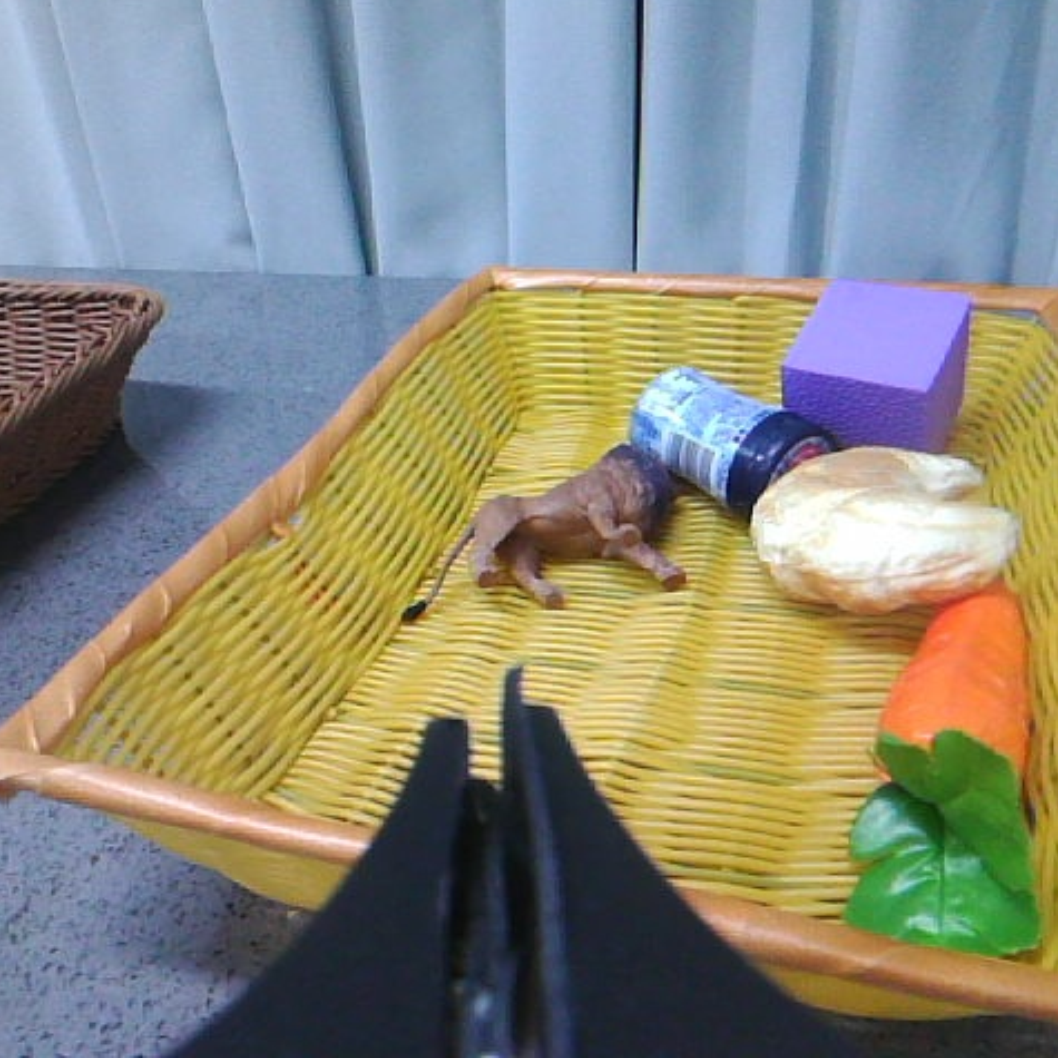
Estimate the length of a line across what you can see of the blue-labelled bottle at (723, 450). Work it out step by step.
Actual size ≈ 4.2 cm
Endpoints: (704, 488), (750, 397)
Apparent size = √((750 − 704)² + (488 − 397)²) = 102 px
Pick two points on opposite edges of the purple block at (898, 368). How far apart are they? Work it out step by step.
Actual size ≈ 7.7 cm
Endpoints: (786, 356), (965, 376)
Apparent size = √((965 − 786)² + (376 − 356)²) = 180 px
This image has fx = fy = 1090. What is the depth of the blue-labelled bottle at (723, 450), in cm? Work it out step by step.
Distance = focal length × actual size ÷ apparent size = 1090 × 4.2 ÷ 102 = 44.9 cm
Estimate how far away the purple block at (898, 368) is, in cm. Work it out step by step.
Distance = focal length × actual size ÷ apparent size = 1090 × 7.7 ÷ 180 = 46.6 cm
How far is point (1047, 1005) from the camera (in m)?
0.202
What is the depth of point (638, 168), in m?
0.718
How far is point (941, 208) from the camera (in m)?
0.694
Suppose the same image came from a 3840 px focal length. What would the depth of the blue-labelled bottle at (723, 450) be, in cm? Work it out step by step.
Distance = focal length × actual size ÷ apparent size = 3840 × 4.2 ÷ 102 = 158.1 cm
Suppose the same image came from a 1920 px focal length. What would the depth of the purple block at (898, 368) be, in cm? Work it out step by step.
Distance = focal length × actual size ÷ apparent size = 1920 × 7.7 ÷ 180 = 82.1 cm
